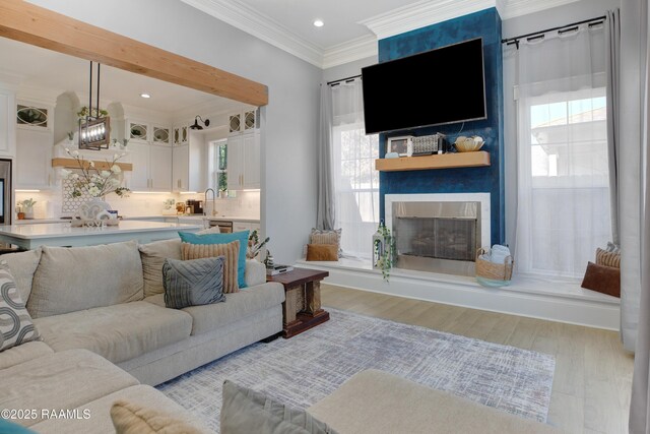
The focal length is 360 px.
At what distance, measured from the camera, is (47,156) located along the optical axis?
19.3 ft

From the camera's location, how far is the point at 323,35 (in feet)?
15.9

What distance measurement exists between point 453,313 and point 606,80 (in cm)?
263

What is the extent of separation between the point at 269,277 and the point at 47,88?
5.41 meters

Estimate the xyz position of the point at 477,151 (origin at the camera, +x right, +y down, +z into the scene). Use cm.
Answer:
(162, -69, 386)

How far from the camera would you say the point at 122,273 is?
2502 mm

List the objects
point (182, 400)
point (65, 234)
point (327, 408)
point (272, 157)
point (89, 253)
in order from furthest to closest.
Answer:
point (272, 157)
point (65, 234)
point (89, 253)
point (182, 400)
point (327, 408)

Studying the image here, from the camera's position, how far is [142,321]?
2072 mm

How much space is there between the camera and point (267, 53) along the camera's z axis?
4.62m

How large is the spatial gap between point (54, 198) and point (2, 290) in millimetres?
5331

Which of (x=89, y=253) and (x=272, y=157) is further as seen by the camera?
(x=272, y=157)

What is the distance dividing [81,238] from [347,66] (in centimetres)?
403

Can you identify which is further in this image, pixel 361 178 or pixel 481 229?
pixel 361 178

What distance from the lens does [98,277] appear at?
7.76 feet

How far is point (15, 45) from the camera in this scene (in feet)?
14.2

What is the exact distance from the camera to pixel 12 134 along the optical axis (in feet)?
17.1

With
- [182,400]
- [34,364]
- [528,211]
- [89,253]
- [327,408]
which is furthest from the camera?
[528,211]

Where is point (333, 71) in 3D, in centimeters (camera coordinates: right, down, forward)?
(13, -219, 548)

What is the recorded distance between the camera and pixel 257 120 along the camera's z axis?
6070 millimetres

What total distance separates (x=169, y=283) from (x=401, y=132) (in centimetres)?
340

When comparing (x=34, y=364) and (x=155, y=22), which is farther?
(x=155, y=22)

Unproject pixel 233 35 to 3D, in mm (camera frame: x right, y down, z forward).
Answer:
(-1048, -2074, 4152)

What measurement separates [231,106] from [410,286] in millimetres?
4554
